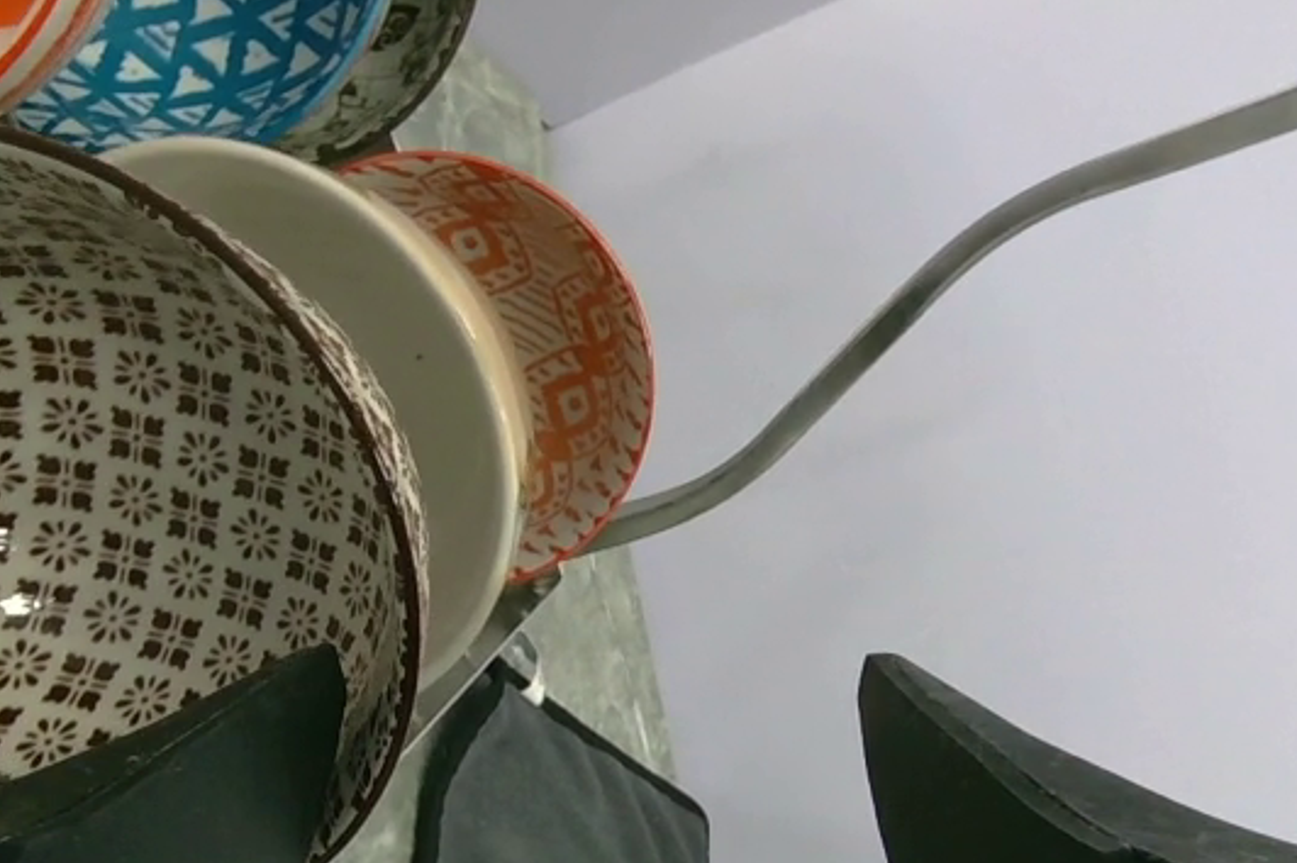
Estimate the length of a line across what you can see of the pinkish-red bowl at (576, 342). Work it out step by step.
Real size ≈ 10.6 cm
Edge pixels: (452, 152), (609, 519)
Apparent size = √((609 − 452)² + (519 − 152)²) = 399 px
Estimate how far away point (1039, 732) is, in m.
0.535
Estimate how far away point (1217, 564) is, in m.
0.503
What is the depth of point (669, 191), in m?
0.628
